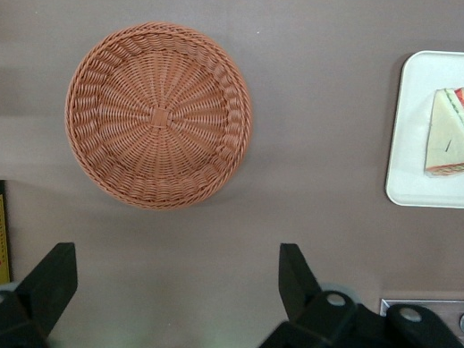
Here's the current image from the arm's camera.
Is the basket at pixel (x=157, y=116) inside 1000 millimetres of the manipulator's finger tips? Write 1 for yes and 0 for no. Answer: 1
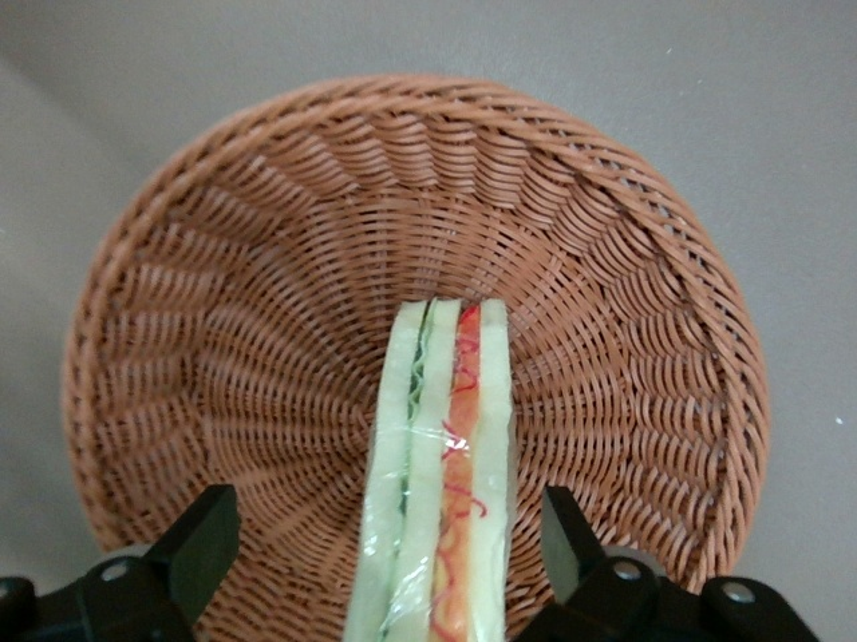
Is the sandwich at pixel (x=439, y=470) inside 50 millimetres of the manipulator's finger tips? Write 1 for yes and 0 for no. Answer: 1
